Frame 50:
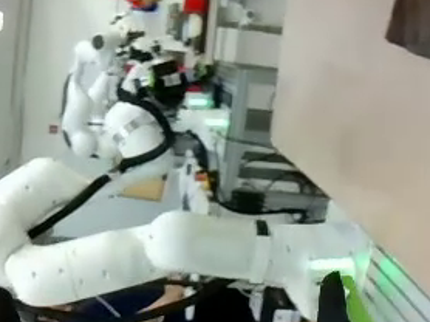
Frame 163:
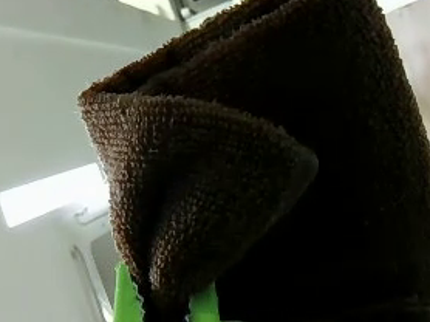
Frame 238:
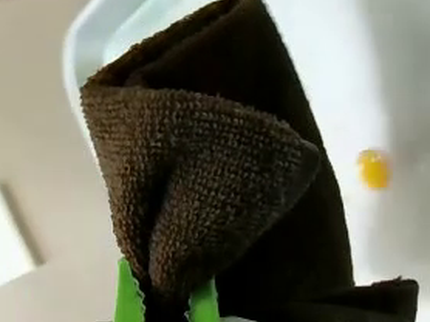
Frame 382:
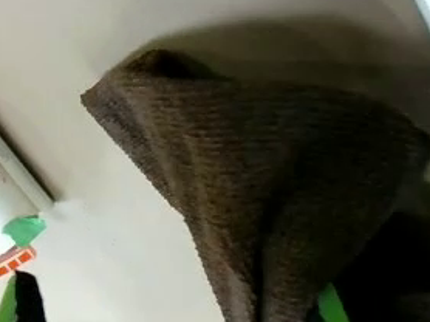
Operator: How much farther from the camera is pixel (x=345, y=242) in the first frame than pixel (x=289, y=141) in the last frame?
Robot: 905 mm
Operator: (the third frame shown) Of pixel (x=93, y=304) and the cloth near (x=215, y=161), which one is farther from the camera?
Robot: pixel (x=93, y=304)
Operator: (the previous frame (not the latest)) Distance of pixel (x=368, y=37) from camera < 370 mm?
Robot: yes
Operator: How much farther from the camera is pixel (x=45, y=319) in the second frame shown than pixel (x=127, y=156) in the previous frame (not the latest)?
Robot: 2621 mm
